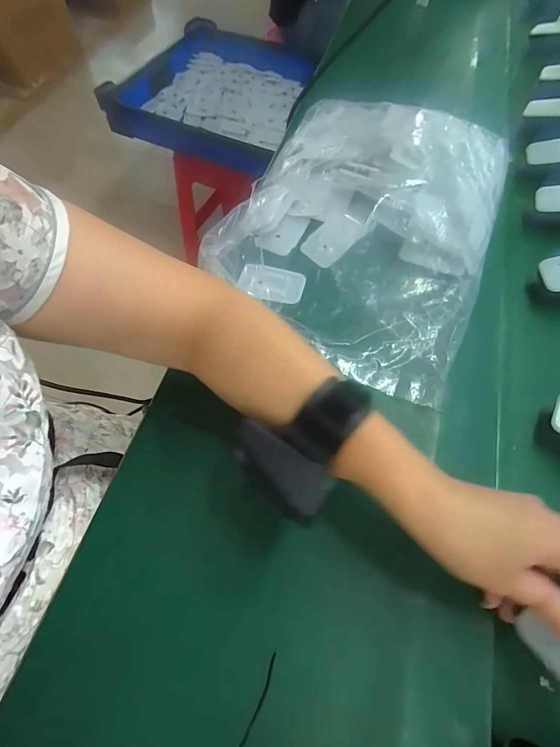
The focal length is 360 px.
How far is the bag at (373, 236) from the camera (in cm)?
38.6
